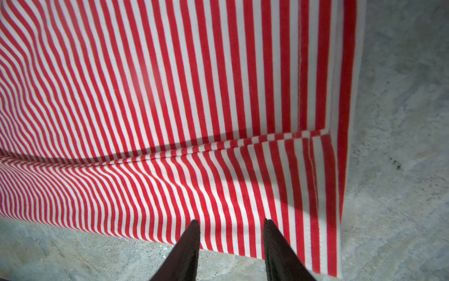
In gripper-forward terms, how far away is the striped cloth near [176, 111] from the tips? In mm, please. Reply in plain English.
The striped cloth near [176, 111]: 49 millimeters.
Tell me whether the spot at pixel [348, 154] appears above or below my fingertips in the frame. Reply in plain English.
The spot at pixel [348, 154] appears above the fingertips in the frame.
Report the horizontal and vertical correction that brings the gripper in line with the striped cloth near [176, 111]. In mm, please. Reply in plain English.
Correction is 37 millimeters left and 52 millimeters up.
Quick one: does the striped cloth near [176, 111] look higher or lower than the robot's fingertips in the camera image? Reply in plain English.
In the camera image, the striped cloth near [176, 111] appears higher than the robot's fingertips.
